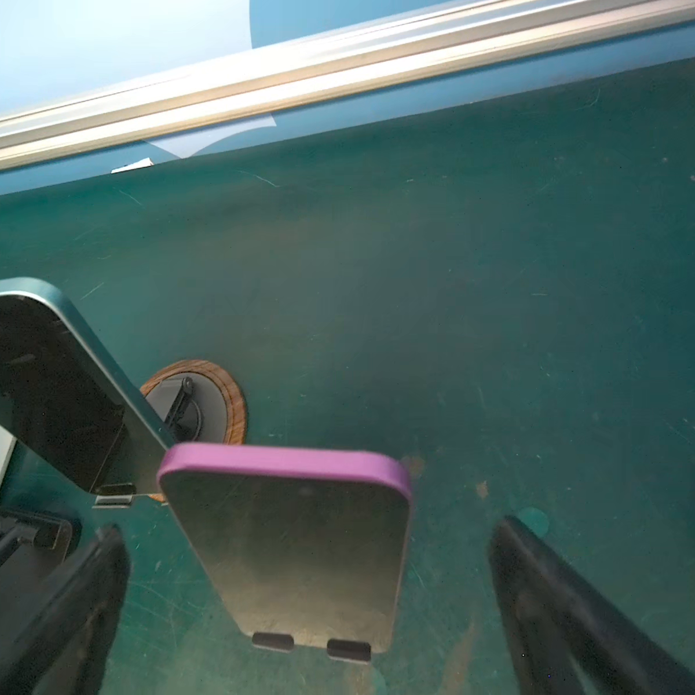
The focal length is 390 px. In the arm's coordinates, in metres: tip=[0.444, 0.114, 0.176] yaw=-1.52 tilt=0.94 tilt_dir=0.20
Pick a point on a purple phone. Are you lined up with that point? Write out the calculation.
Purple phone: at (292, 519)
Going straight down, the gripper lands at: (310, 541)
Error right in the image ~ -0.005 m
Error up in the image ~ 0.005 m
Image right, in the arm's axes = (cos(yaw), sin(yaw)) = (cos(-1.52), sin(-1.52)) = (0.051, -0.999)
Image up, in the arm's axes = (-sin(yaw), cos(yaw)) = (0.999, 0.051)
Move = error right * image right + error up * image up = -0.005 * (0.051, -0.999) + 0.005 * (0.999, 0.051) = (0.005, 0.005) m
New position = tip + move = (0.444, 0.114) + (0.005, 0.005) = (0.449, 0.119) m
Length of the move = sqrt(0.005**2 + 0.005**2) = 0.007 m
Lined up (within 0.02 m)? 0.007 < 0.02, so yes
